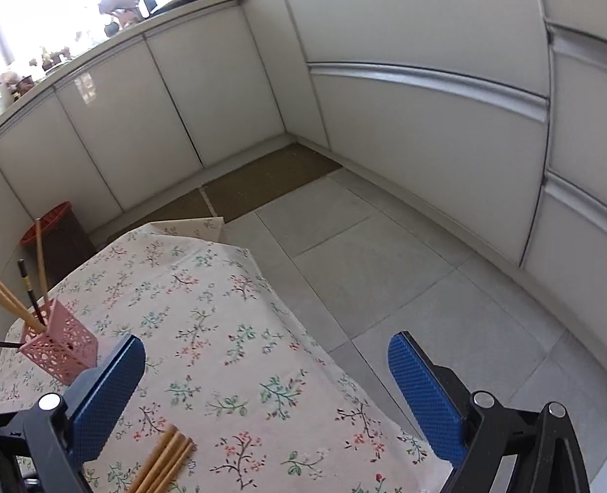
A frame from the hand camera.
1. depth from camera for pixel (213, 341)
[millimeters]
Close to 323mm.
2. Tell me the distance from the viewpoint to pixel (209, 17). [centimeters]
The camera is 88.7cm from pixel (209, 17).
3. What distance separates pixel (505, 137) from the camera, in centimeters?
38.5cm, roughly.
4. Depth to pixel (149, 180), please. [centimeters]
Maybe 113.2cm.
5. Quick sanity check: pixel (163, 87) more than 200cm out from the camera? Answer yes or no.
No.
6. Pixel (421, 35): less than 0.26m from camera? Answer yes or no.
No.
